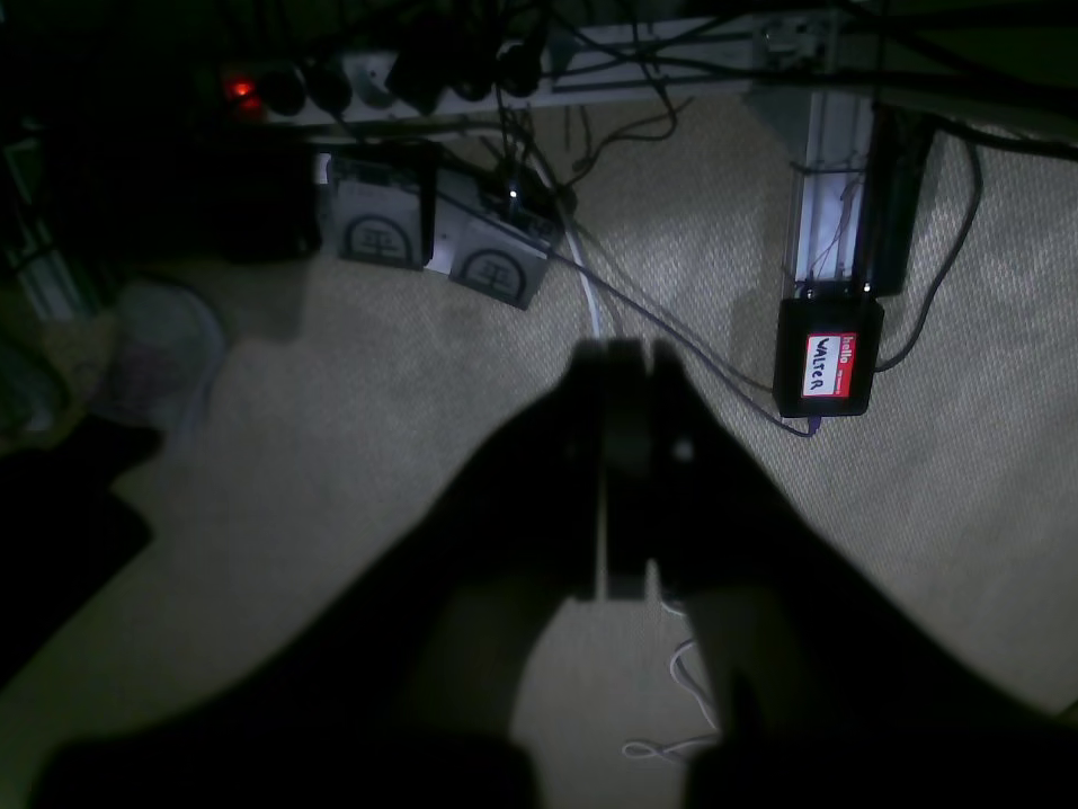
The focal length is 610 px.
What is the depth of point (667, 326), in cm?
72.7
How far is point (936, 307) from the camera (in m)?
0.719
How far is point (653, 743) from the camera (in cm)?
101.2
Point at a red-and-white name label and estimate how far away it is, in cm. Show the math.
Pixel: (827, 361)
Edge pixels: (827, 397), (833, 334)
Apparent size = √((833 − 827)² + (397 − 334)²) = 63 px
Real size ≈ 7.4 cm
Depth = focal length × real size / apparent size = 610 × 7.4 / 63 = 71.7 cm
